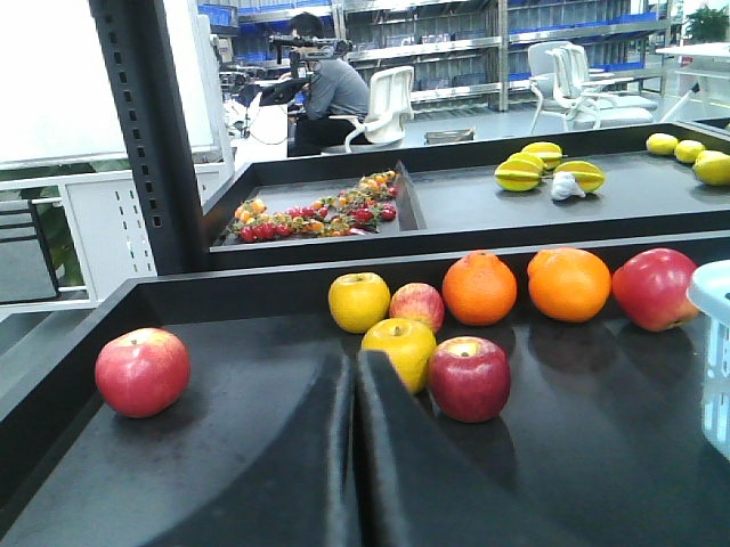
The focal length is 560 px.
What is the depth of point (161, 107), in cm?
78.2
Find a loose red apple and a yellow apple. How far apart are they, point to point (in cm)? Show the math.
Loose red apple: pixel (468, 377), depth ~ 53.1 cm
Yellow apple: pixel (398, 348), depth ~ 58.4 cm
Offset in the image plane ~ 6.4 cm
Depth offset = 58.4 - 53.1 = 5.3 cm
Straight-line distance = sqrt(offset in the image plane**2 + depth offset**2) = sqrt(6.4**2 + 5.3**2) = 8.3 cm
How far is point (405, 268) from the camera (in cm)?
79.1
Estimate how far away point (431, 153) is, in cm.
155.7
